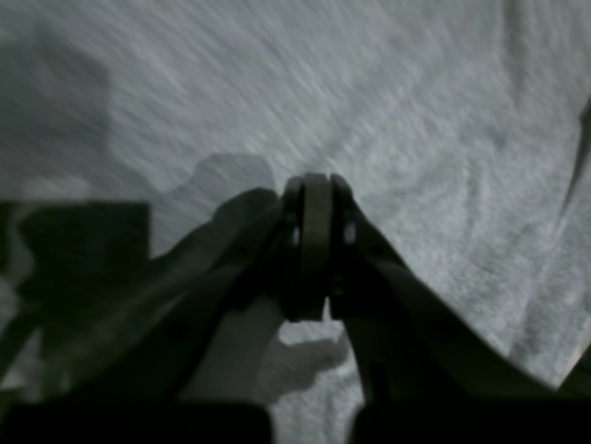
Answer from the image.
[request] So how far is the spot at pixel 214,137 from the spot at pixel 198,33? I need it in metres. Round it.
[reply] about 0.04 meters
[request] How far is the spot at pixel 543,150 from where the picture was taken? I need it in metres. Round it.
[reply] about 0.22 meters
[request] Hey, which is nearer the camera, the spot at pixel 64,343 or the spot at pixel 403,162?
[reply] the spot at pixel 64,343
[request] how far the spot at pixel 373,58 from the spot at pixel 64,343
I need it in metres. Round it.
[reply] about 0.18 meters
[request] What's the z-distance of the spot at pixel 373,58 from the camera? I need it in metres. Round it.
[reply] about 0.16 meters
